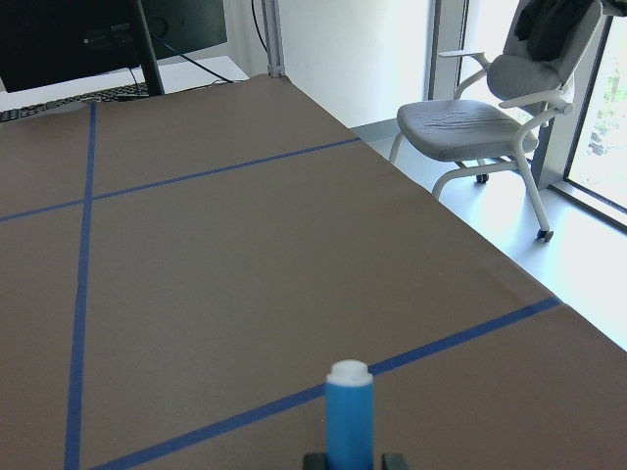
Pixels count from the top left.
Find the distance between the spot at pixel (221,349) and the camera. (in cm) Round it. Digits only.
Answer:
38
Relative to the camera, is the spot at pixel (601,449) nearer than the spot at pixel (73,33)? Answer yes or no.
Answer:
yes
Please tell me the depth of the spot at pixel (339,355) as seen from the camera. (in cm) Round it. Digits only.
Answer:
37
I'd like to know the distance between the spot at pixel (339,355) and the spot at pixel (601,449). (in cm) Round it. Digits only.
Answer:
19
